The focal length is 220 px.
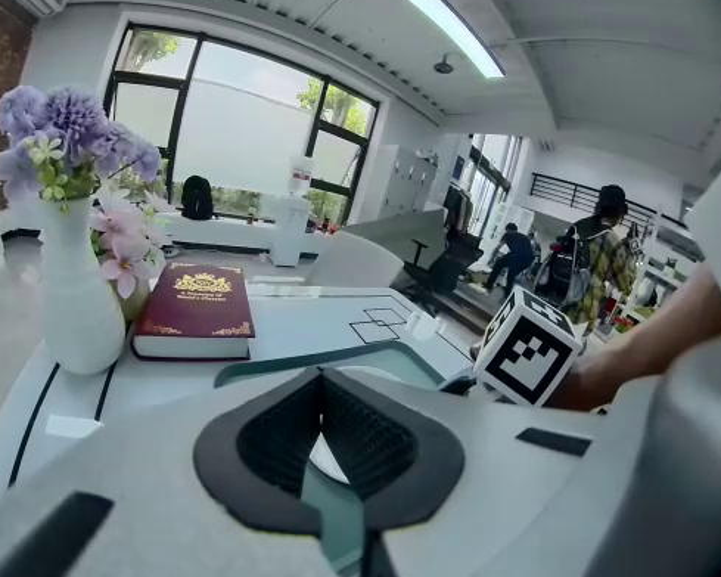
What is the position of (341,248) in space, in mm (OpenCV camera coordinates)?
(-91, -193, 1068)

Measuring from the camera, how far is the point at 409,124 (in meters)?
3.003

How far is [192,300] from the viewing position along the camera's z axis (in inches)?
11.14

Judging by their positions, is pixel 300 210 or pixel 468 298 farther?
pixel 468 298

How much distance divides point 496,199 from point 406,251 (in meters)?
4.909

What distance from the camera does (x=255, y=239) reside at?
249.4 centimetres

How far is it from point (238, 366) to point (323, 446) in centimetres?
14.3

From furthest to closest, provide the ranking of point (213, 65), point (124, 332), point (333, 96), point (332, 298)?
point (333, 96), point (213, 65), point (332, 298), point (124, 332)

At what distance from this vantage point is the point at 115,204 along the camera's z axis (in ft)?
0.529

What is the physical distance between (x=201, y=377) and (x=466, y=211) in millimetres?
4738

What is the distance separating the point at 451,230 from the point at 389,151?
2.039 metres

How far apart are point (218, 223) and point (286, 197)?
85.8cm

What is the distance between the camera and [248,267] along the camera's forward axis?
2248 millimetres

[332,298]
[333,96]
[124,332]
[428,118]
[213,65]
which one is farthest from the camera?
[428,118]

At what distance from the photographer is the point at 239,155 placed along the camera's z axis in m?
2.176

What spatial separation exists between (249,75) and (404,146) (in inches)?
97.30

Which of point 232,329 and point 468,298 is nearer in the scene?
point 232,329

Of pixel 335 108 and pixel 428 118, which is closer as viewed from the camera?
pixel 335 108

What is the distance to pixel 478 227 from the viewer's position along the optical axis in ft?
19.633

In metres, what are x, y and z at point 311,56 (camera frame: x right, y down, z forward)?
(-0.455, -2.751, 1.794)

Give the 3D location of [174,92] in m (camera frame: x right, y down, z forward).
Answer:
(-1.975, -2.161, 1.354)

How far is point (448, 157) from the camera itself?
12.525 ft

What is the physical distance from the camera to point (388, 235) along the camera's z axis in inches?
115.35
